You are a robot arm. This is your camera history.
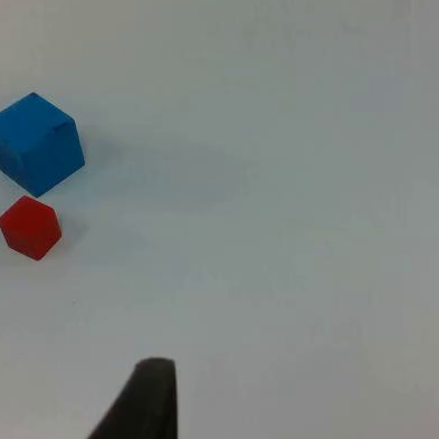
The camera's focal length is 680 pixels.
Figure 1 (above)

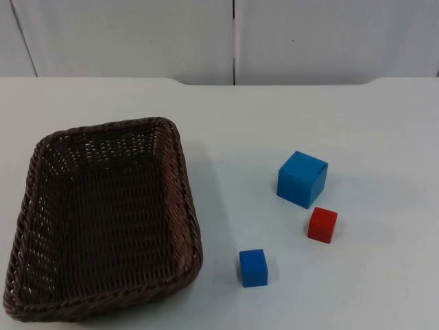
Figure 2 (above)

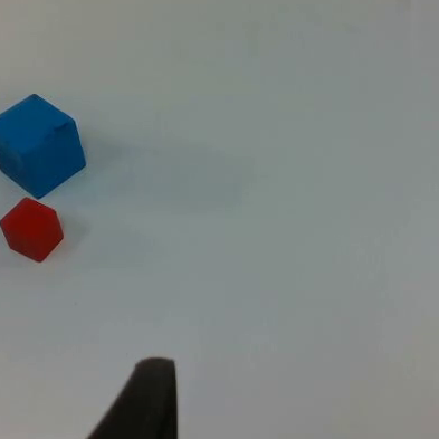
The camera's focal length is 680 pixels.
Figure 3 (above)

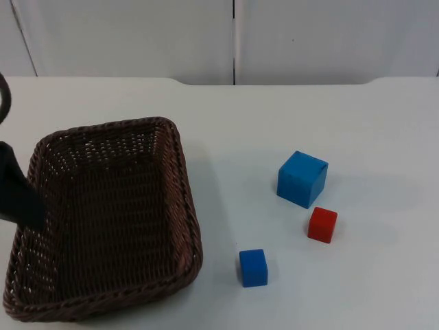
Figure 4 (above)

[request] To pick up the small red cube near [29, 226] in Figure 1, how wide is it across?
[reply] 41 mm
